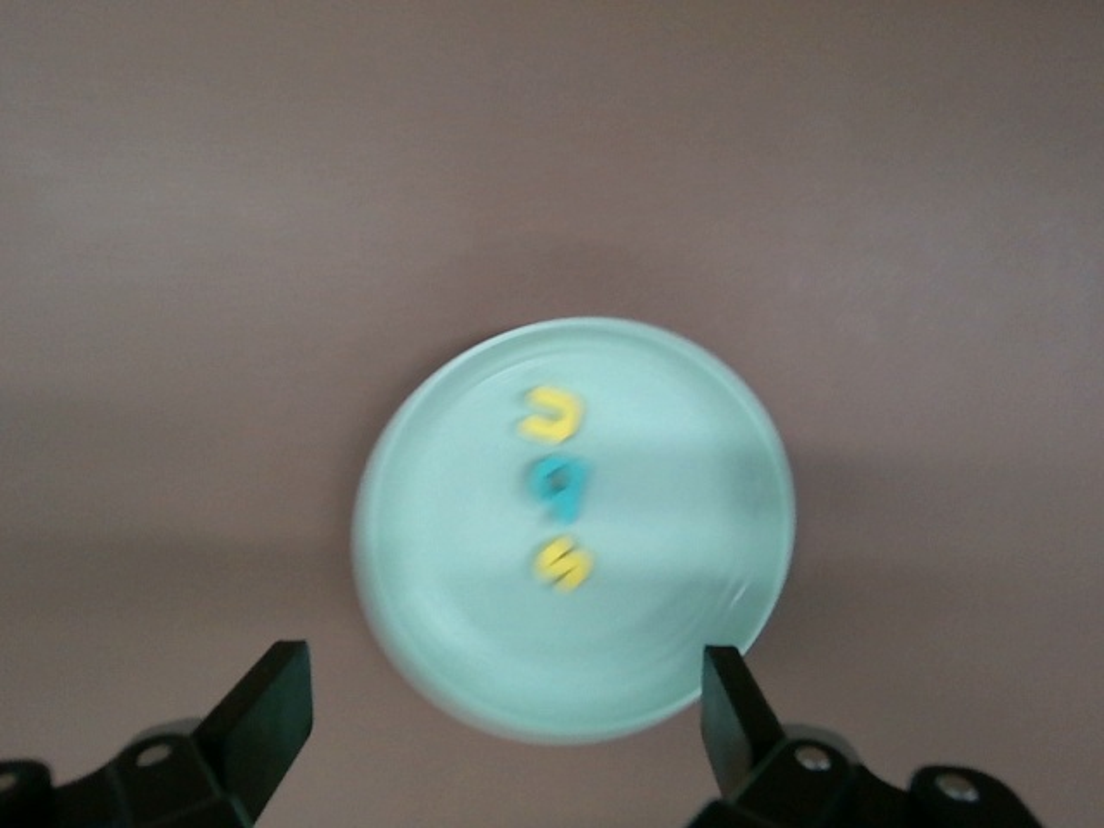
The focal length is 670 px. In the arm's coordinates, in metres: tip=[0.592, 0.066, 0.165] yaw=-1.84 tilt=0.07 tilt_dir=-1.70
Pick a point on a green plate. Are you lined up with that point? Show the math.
Green plate: pixel (558, 542)
Where the gripper would land: (506, 506)
Gap right in the picture ≈ 0.025 m
Gap up in the picture ≈ -0.019 m
Picture right, in the arm's axes = (cos(yaw), sin(yaw)) = (cos(-1.84), sin(-1.84)) = (-0.266, -0.964)
Picture up, in the arm's axes = (-sin(yaw), cos(yaw)) = (0.964, -0.266)
Move = gap right × picture right + gap up × picture up = 0.025 × (-0.266, -0.964) + (-0.019) × (0.964, -0.266) = (-0.025, -0.019) m
Goal = tip + move = (0.592, 0.066) + (-0.025, -0.019) = (0.567, 0.047) m
Distance to move = √((-0.025)² + (-0.019)²) = 0.031 m
Lined up (within 0.02 m)? 0.031 ≥ 0.02, so no
